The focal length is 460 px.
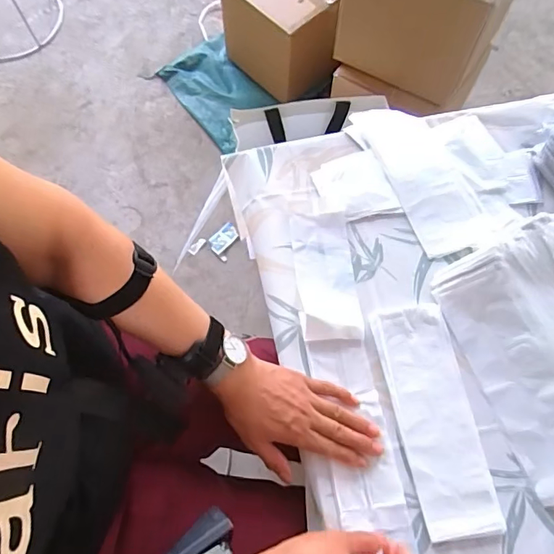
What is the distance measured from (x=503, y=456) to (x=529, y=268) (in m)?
0.219

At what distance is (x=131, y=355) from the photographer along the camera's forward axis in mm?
463

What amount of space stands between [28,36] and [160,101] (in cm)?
56.1

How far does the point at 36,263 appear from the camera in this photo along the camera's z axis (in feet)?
1.227

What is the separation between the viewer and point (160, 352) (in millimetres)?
466

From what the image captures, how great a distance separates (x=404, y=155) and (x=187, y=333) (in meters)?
0.421

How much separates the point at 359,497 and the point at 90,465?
290 millimetres

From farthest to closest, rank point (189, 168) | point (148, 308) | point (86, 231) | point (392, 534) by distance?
1. point (189, 168)
2. point (392, 534)
3. point (148, 308)
4. point (86, 231)

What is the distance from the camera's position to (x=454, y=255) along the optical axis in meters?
0.618

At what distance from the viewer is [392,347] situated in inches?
22.67

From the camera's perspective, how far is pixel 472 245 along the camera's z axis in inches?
24.14

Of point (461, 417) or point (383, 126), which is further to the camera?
point (383, 126)

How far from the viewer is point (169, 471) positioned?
0.535m

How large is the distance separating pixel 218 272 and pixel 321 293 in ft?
2.030

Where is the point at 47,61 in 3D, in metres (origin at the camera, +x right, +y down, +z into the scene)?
(-0.750, -0.704, 1.439)

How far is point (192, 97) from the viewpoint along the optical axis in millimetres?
1379

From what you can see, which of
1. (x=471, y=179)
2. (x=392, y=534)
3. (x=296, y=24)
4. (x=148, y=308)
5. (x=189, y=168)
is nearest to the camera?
(x=148, y=308)

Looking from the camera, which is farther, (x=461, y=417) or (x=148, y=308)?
(x=461, y=417)

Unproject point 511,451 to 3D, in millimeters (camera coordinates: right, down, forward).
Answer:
(262, 195, 542)

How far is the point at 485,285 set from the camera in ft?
1.877

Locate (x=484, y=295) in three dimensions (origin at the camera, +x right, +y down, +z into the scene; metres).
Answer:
(0.248, 0.022, 0.573)

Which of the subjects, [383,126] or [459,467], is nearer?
[459,467]

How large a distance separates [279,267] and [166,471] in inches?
11.11
